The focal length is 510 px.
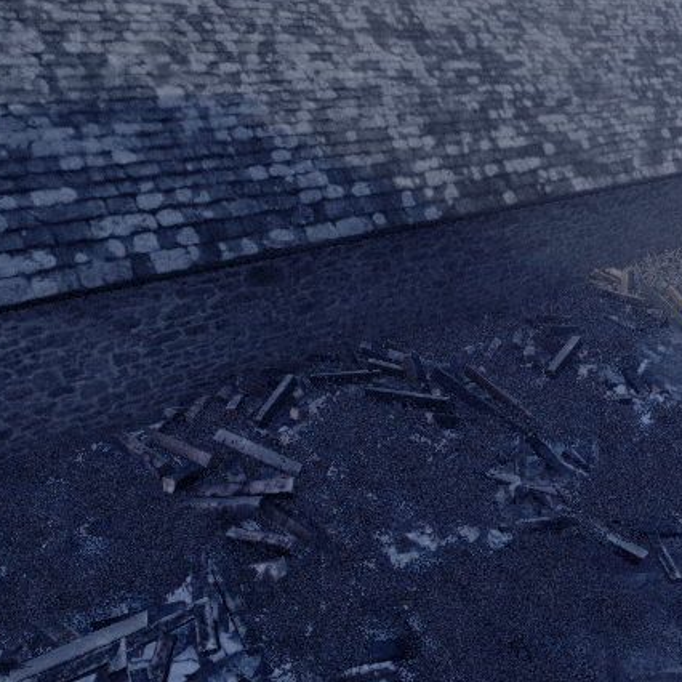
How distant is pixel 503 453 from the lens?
8.15 metres

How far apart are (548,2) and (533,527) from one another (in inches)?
507

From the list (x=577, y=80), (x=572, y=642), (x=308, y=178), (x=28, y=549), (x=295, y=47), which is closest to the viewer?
(x=572, y=642)

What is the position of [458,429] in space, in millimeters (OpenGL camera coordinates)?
(2107, -1617, -8897)

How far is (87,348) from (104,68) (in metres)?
4.12

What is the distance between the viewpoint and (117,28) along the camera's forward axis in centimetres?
853

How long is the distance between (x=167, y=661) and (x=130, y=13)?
30.2 ft

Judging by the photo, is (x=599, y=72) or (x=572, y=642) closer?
(x=572, y=642)

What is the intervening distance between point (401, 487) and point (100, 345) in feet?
16.5

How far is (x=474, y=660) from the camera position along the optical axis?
17.3ft

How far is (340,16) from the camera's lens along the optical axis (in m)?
10.4

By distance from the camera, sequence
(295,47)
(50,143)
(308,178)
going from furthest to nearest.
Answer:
1. (295,47)
2. (308,178)
3. (50,143)

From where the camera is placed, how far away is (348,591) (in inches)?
239

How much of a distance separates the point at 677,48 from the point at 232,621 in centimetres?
1828

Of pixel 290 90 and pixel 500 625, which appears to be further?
pixel 290 90

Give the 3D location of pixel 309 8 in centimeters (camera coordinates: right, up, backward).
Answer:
(-53, 596, -1020)

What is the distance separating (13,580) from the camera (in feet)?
20.3

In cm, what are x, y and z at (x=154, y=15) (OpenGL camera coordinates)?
(-287, 499, -884)

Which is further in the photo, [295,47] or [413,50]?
[413,50]

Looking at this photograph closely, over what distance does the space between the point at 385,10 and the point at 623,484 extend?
9958 mm

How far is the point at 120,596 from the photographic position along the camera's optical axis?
6199 mm

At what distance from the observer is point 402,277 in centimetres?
1037

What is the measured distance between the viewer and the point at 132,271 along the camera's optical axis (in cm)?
746
